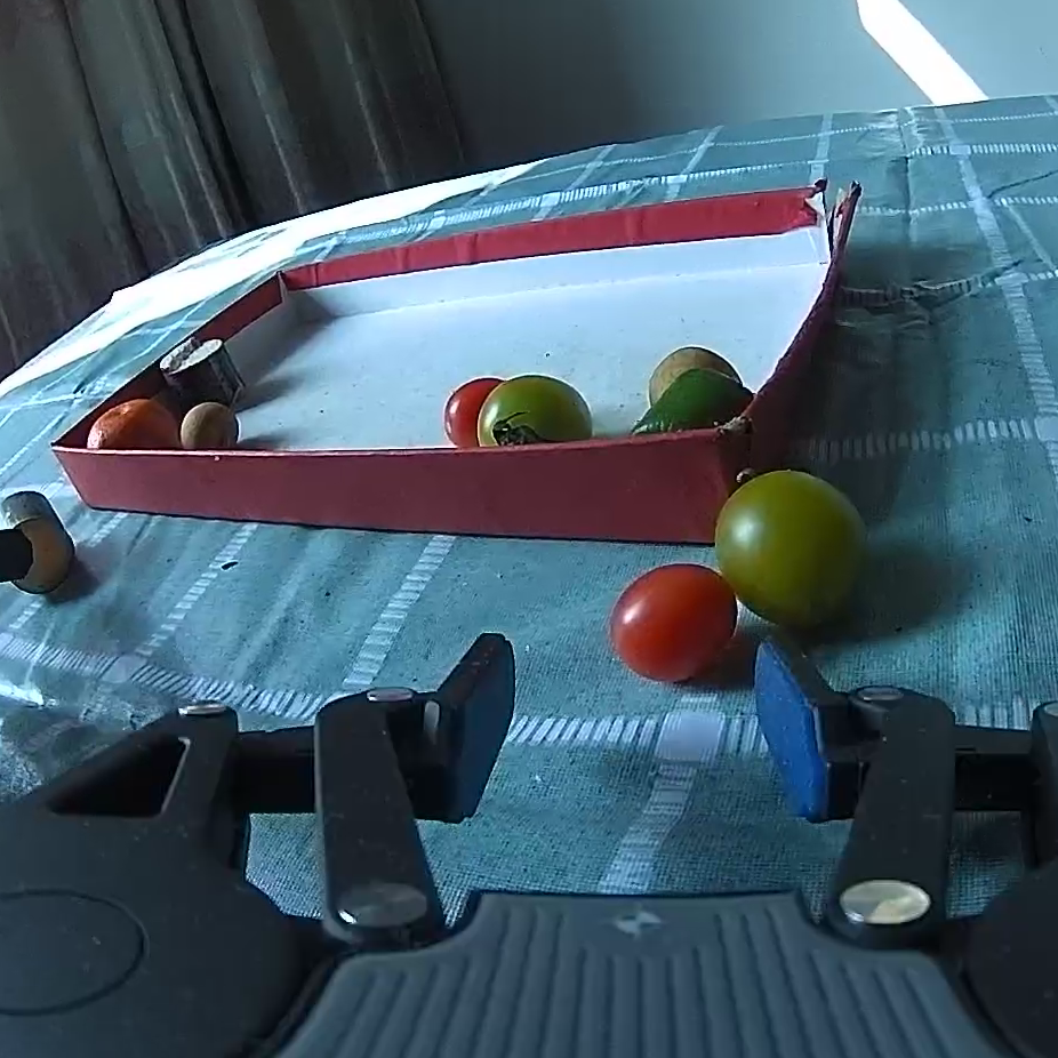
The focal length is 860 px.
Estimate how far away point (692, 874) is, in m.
0.138
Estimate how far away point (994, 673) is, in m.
0.159
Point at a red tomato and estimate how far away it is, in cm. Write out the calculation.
Pixel: (673, 620)
Endpoints: (610, 619), (736, 628)
Span in pixels = √((736 − 610)² + (628 − 619)²) = 126 px
Real span ≈ 2.7 cm
Depth = focal length × real span / span in pixels = 860 × 2.7 / 126 = 18.4 cm
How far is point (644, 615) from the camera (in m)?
0.177
